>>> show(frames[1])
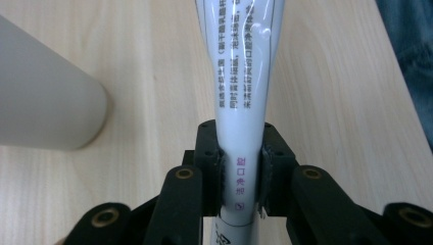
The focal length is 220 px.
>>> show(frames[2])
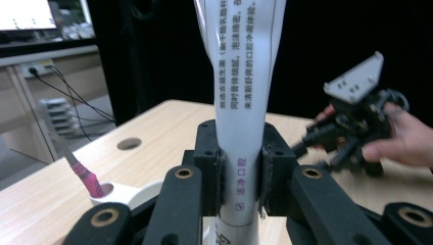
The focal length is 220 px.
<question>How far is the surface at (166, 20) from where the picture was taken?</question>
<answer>Around 119.4 centimetres</answer>
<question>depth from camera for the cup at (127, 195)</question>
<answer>Around 19.1 centimetres</answer>
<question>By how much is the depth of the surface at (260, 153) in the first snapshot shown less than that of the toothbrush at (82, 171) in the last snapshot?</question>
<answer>9.8 centimetres</answer>
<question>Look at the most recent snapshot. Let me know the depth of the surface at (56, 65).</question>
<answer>Around 132.3 centimetres</answer>
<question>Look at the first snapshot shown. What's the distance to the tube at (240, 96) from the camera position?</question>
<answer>Around 7.4 centimetres</answer>
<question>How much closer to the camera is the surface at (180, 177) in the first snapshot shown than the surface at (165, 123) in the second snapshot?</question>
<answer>47.1 centimetres</answer>
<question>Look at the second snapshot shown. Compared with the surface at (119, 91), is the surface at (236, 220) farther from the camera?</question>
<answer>No</answer>
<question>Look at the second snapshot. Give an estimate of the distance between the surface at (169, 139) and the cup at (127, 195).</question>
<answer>Around 28.0 centimetres</answer>
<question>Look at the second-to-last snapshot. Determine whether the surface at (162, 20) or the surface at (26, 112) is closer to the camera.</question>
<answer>The surface at (26, 112)</answer>
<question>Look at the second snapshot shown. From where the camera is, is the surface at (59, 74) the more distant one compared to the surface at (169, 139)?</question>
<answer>Yes</answer>
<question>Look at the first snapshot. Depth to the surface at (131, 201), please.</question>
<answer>Around 17.0 centimetres</answer>
